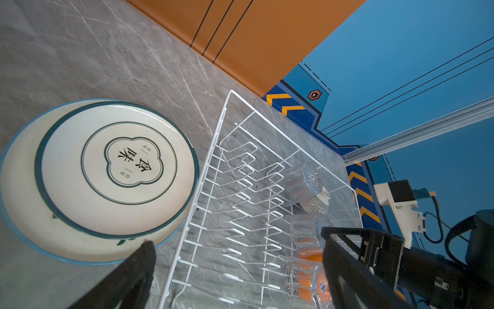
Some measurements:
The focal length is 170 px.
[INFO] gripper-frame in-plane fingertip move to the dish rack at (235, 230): left: 7 mm, down: 194 mm
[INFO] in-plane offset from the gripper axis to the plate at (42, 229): left: 190 mm, down: 50 mm
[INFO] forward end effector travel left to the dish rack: 178 mm
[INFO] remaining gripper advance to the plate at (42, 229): 58 mm
